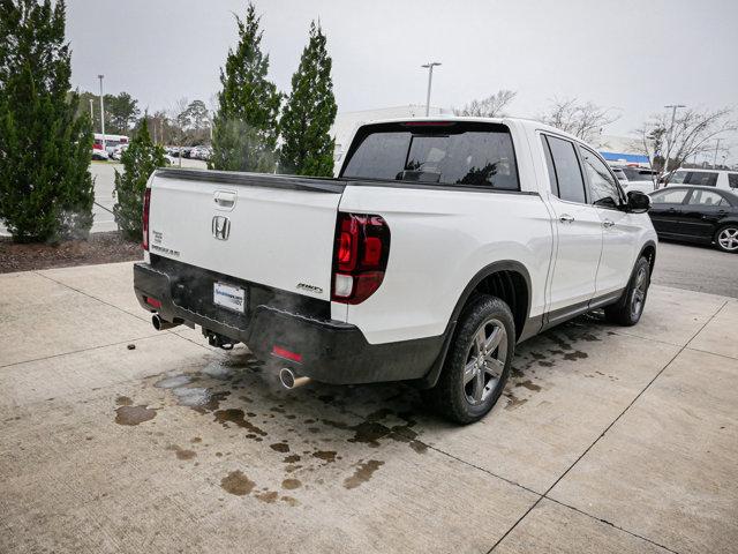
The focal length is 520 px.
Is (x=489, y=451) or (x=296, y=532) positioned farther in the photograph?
(x=489, y=451)

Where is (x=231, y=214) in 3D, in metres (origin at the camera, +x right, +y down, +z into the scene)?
(-0.75, -0.34, 2.84)

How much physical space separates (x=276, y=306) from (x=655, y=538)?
2035 millimetres

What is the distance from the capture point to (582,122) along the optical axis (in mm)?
34562

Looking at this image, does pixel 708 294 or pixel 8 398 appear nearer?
pixel 8 398

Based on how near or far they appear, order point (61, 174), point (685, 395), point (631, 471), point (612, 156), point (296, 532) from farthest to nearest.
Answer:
point (612, 156) → point (61, 174) → point (685, 395) → point (631, 471) → point (296, 532)

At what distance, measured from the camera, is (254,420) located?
10.3 ft

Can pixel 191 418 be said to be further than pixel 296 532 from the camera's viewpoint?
Yes

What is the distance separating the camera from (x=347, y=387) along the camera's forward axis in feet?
12.1

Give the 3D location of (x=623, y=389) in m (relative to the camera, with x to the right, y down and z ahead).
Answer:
(1.93, 0.85, 3.97)

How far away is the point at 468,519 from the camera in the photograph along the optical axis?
2.35m

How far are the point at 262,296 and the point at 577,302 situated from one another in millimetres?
2767

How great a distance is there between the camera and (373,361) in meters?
2.53

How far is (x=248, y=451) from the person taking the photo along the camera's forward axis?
2.78m

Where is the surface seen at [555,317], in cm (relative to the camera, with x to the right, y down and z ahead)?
(143, 31, 402)

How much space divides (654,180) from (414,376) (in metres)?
28.7

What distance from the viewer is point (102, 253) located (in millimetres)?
7848

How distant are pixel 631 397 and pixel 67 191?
769 cm

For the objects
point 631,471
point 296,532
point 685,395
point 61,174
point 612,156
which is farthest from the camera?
point 612,156

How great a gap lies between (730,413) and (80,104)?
9.05 m

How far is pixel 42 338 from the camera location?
4.23m

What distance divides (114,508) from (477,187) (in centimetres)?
262

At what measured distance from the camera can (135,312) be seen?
5.11 meters
